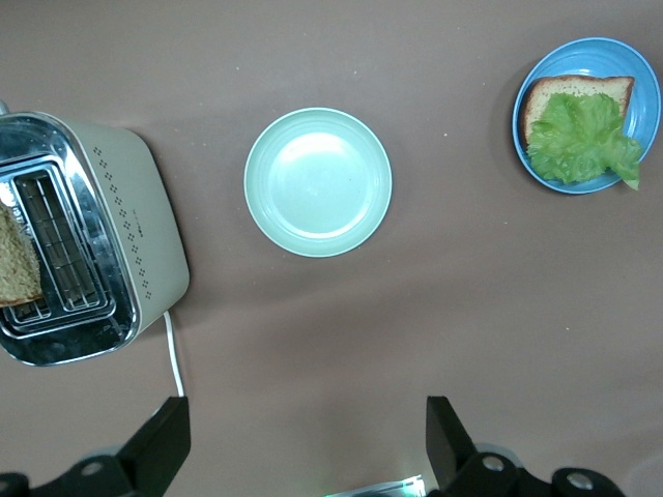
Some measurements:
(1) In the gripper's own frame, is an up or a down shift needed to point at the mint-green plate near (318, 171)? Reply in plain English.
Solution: For pointing at the mint-green plate near (318, 171), the required vertical shift in the gripper frame is up.
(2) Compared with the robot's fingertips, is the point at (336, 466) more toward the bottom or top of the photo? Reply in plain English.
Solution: The point at (336, 466) is nearer the bottom of the photo than the robot's fingertips.
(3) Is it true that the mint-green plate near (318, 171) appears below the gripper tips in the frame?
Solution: No.
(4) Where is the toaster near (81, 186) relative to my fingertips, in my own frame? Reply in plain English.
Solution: 23.1 cm left, 10.6 cm up and 22.4 cm forward from the fingertips.
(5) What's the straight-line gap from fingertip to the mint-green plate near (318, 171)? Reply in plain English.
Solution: 42.6 cm.
